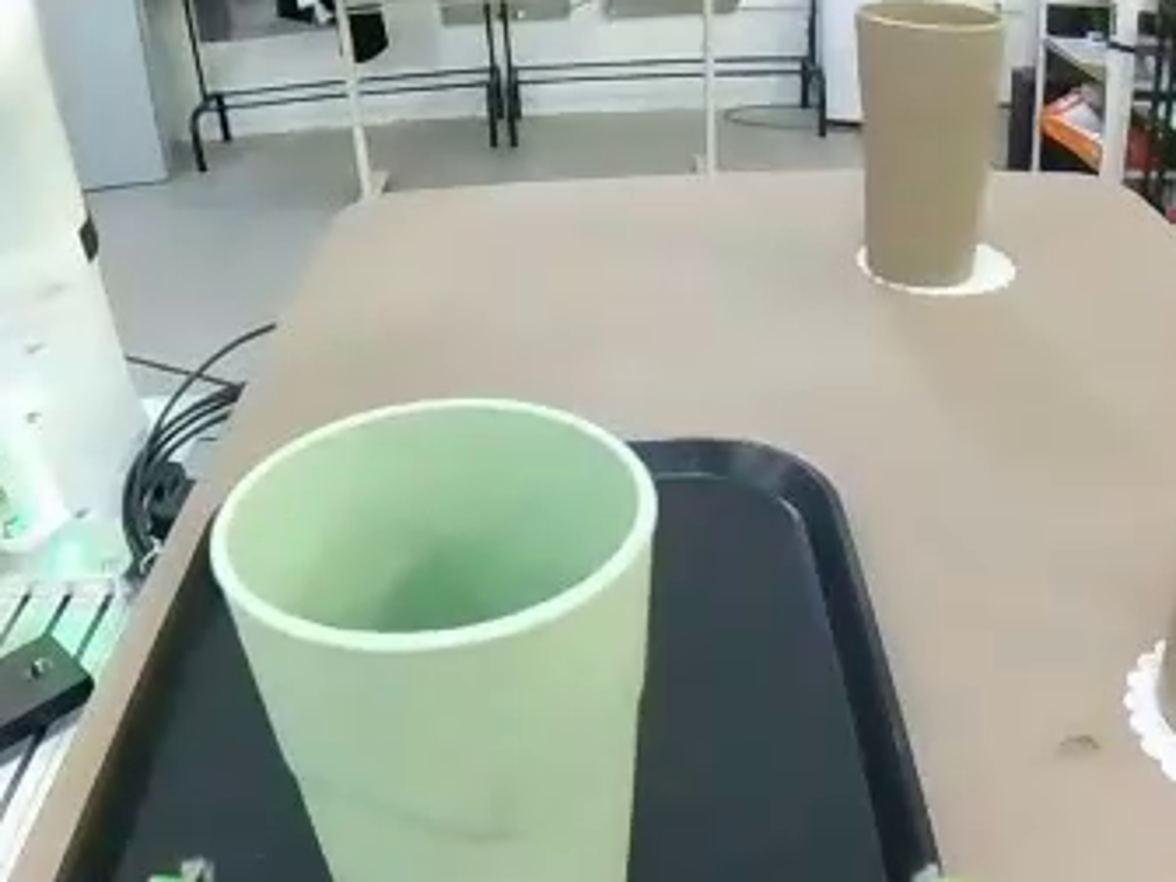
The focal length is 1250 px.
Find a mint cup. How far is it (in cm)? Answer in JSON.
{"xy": [432, 568], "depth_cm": 29.3}
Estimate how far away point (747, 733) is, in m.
0.409
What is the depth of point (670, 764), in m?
0.403
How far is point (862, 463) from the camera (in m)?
0.545
